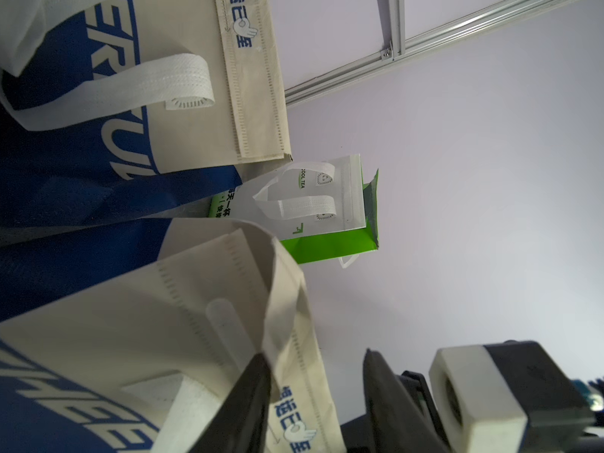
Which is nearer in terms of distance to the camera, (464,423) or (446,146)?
(464,423)

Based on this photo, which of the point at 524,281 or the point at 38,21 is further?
the point at 524,281

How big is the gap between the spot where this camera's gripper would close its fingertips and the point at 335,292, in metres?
0.67

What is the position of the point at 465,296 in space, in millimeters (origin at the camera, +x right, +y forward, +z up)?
(414, 629, -165)

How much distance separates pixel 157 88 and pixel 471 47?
76.7cm

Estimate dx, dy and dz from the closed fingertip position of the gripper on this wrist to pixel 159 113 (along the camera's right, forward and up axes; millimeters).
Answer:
(-97, 73, 119)

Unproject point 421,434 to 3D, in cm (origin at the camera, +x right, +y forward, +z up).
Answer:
(3.0, 6.2, -4.8)

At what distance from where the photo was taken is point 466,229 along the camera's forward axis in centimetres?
62.5

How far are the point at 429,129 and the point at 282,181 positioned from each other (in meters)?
0.50

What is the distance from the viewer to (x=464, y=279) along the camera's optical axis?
629 millimetres

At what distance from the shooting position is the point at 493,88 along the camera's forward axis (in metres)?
0.60

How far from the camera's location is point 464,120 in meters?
0.62

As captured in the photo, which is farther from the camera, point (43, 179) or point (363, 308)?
point (363, 308)

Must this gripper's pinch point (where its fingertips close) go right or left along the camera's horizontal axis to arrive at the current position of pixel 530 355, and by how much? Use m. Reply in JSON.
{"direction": "right", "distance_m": 0.075}

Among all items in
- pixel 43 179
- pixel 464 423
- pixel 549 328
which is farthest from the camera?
pixel 549 328

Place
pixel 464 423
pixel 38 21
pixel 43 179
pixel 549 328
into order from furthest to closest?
pixel 549 328 > pixel 43 179 > pixel 38 21 > pixel 464 423

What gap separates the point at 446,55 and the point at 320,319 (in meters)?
0.75

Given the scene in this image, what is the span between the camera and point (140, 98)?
0.15 meters

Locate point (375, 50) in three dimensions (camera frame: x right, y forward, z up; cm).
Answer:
(19.7, 66.5, 44.0)

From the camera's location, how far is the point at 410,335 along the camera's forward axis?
2.217ft

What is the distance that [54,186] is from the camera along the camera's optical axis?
0.684 ft

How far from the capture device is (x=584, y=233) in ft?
1.78

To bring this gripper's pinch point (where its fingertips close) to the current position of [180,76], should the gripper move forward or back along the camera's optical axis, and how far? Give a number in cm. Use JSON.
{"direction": "forward", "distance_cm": 5.9}

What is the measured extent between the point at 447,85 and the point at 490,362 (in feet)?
2.41

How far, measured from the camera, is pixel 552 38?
21.91 inches

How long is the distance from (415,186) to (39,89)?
68.5 cm

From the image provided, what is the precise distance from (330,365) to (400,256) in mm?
368
